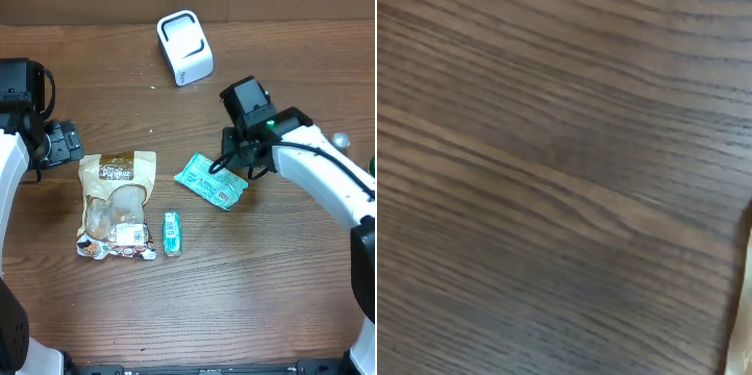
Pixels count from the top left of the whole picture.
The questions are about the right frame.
Find the real distance, not the image one, between the spot at pixel 605,189 and the spot at pixel 664,221.

2.8 centimeters.

Find the real distance, not the image one, between the spot at pixel 615,259 and the spot at pixel 546,243.
a) 1.4 centimeters b) 0.3 centimeters c) 3.1 centimeters d) 0.6 centimeters

c

Find the real distance, not the image one, between the spot at pixel 646,44 and the spot at pixel 436,210.
a) 22.6 centimeters b) 11.5 centimeters c) 5.8 centimeters

b

Please report the distance between the lens and the spot at pixel 713,213.
a) 21.7 centimeters b) 5.7 centimeters c) 11.1 centimeters

a

Report the depth value at the spot at pixel 605,189.
a) 22.5 centimeters b) 61.6 centimeters c) 37.2 centimeters

a

I want to know how far the spot at pixel 436,210 is from the camera.
a) 90.3 centimeters b) 174.9 centimeters c) 24.0 centimeters d) 46.6 centimeters

c

How far is the spot at pixel 615,259 from where the picture was taken?
a) 40.2 centimeters b) 22.7 centimeters c) 12.8 centimeters

b

How far into the scene is the spot at pixel 646,44, counting from the camera?
a) 21.7 centimeters b) 34.7 centimeters

a

